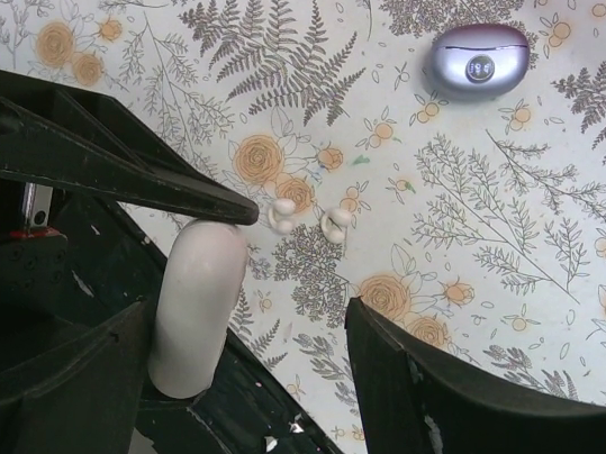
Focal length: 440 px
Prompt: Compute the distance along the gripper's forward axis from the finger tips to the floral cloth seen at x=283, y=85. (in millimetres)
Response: 243 mm

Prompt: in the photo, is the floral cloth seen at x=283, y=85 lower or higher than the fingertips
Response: higher

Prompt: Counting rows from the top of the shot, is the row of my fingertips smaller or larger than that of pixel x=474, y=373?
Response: smaller

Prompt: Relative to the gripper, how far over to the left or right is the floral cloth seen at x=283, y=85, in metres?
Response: right by 0.024 m

